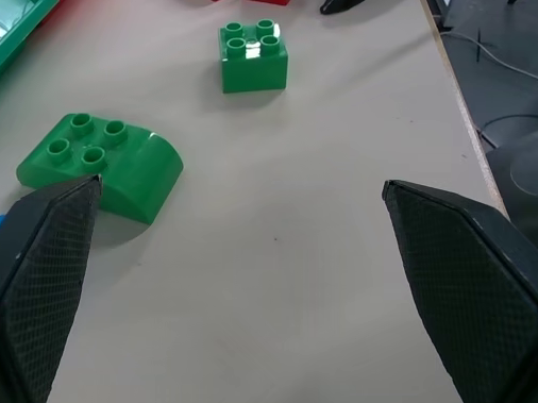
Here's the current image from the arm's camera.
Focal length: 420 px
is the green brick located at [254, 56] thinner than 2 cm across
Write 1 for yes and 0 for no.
0
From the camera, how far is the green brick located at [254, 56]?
7.6 in
